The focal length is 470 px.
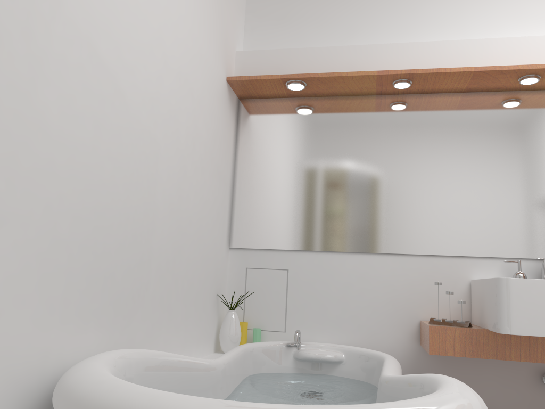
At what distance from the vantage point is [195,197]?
2.14 m

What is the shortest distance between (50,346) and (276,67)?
195 centimetres

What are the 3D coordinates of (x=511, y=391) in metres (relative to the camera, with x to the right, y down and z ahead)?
(1.15, 0.90, 2.27)

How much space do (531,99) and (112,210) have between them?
2.20 meters

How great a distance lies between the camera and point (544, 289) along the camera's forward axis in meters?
1.83

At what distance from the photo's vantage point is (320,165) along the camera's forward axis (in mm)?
2643

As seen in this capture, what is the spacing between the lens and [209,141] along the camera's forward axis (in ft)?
7.57

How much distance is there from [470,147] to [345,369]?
132 centimetres

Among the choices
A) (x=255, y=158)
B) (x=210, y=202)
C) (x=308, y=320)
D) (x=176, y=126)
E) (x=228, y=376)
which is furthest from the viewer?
(x=255, y=158)

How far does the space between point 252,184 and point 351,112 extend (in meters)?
0.69

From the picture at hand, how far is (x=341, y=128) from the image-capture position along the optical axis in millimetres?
2657

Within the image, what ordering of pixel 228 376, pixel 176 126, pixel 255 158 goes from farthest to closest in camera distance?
1. pixel 255 158
2. pixel 176 126
3. pixel 228 376

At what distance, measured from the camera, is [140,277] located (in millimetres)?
1635

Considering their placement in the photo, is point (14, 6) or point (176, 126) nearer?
point (14, 6)

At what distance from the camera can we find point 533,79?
233cm

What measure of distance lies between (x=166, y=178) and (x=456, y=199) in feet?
4.98

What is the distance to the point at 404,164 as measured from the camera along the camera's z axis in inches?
101

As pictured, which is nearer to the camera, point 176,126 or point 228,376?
point 228,376

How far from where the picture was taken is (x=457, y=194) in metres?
2.47

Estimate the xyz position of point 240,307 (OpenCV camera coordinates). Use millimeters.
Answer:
(-171, 544, 2506)

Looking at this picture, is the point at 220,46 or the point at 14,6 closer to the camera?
the point at 14,6

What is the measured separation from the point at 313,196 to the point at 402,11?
1.19 meters

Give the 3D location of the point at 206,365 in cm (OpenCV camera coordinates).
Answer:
(-23, 55, 162)
